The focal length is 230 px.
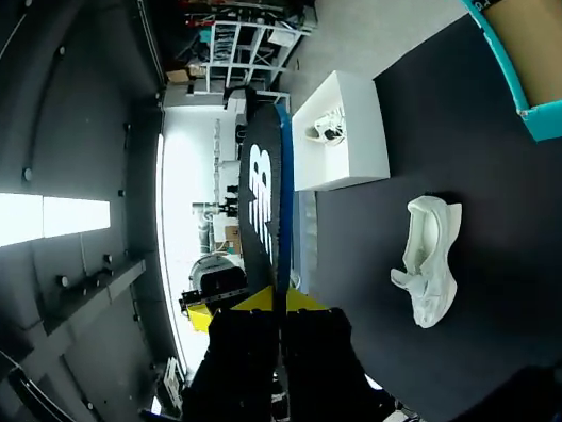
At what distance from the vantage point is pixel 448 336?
336 mm

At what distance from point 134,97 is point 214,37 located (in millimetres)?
2620

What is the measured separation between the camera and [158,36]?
8.999 ft

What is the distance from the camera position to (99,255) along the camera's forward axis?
284.7 centimetres

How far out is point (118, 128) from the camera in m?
3.480

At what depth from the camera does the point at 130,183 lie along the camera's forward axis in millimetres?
4146

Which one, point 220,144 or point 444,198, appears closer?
point 444,198

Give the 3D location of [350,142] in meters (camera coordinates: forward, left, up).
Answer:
(0.504, -0.168, 0.165)

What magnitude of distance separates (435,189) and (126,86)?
5135 millimetres

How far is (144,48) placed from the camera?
2633mm

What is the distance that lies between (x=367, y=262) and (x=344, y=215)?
200mm

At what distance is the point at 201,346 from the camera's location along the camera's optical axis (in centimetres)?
459.3

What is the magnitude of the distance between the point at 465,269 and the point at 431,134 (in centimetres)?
30.0

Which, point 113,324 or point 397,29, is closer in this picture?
point 397,29

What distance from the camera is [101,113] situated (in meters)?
2.673

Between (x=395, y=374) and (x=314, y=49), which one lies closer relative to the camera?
(x=395, y=374)

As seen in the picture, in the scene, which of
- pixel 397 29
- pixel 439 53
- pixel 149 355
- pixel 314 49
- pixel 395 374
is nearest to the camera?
pixel 439 53

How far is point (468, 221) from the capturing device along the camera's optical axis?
32.4cm

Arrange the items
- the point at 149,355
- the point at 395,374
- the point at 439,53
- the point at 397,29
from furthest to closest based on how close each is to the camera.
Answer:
the point at 149,355
the point at 397,29
the point at 395,374
the point at 439,53

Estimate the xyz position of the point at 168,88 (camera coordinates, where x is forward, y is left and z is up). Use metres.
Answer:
(4.214, 2.653, 2.851)

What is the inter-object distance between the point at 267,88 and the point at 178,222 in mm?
3537

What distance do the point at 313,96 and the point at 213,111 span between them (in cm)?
469.5

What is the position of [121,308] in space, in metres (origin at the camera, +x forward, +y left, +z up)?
(3.348, 3.196, -1.990)
